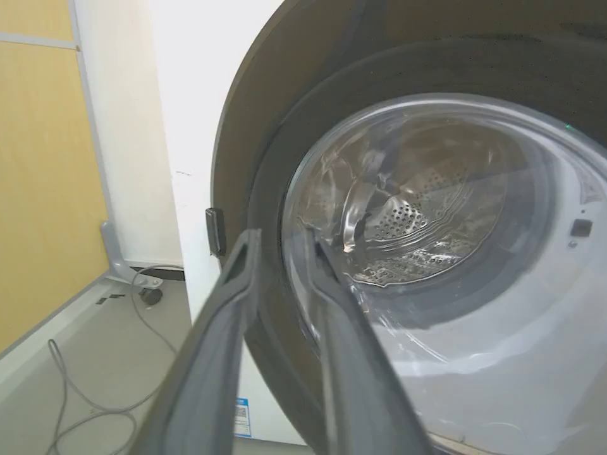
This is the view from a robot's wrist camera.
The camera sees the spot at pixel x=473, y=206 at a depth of 15.9 in.
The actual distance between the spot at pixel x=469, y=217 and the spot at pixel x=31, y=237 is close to 38.3 in.
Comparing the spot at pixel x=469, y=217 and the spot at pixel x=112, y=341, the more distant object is the spot at pixel x=112, y=341.
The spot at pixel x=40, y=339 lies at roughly 31.3 in from the camera.
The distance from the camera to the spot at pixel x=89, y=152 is 35.8 in.
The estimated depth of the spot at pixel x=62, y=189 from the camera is 32.5 in.
